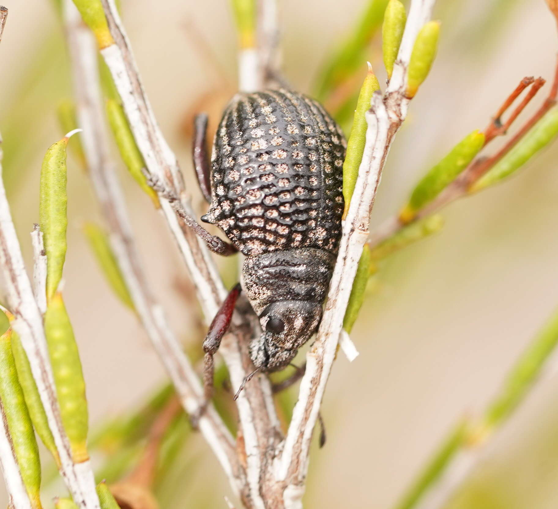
Input: Checking: how far is the weevil from my camera right now? Measure in inches. Reply in plain English.
Output: It's 1.3 in away.
Input: How wide is the weevil, for grasping purposes? Measure in inches. Reply in plain English.
Output: The weevil: about 0.3 in.
